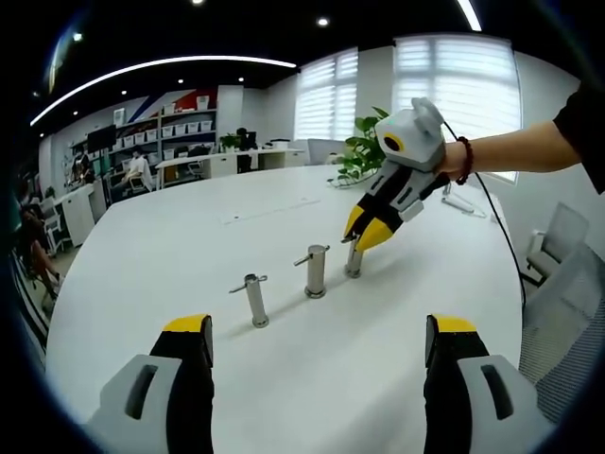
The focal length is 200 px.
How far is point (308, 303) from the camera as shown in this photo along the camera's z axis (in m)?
0.230

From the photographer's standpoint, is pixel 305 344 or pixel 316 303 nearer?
pixel 305 344

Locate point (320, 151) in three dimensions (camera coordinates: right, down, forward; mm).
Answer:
(50, -693, 1678)

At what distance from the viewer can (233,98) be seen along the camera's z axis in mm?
4186

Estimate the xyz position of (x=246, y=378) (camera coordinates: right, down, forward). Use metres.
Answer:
(-0.061, 0.132, 0.134)

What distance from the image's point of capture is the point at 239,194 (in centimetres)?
63.4

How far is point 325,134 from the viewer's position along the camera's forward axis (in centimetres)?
346.8

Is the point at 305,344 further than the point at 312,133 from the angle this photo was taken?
No

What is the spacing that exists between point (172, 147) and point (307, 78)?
349.5 cm

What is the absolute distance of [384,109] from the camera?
7.769 feet

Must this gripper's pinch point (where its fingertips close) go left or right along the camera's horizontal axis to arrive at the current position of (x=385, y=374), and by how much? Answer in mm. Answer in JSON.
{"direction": "right", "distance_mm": 62}

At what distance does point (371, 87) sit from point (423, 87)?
0.826 m

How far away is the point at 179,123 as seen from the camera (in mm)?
3466

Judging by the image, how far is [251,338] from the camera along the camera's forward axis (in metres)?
0.177

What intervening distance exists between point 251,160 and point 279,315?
410.6 cm

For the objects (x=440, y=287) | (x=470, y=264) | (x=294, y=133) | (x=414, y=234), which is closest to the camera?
(x=440, y=287)

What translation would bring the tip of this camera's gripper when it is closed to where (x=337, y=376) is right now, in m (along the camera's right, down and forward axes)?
(0.016, 0.073, 0.028)

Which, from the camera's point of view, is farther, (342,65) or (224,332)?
(342,65)

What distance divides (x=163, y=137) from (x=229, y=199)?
4727mm

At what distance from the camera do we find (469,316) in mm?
194

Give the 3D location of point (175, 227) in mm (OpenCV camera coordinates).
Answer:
(-332, -7, 392)

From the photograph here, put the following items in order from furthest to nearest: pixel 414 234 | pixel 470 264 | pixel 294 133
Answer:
pixel 294 133 → pixel 414 234 → pixel 470 264

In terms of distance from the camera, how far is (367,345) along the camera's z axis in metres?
0.175

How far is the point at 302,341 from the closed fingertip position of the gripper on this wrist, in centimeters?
8.5

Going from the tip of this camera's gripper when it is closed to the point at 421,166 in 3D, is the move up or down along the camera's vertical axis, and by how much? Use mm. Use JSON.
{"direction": "up", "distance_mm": 132}

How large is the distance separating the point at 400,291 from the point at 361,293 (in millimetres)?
57
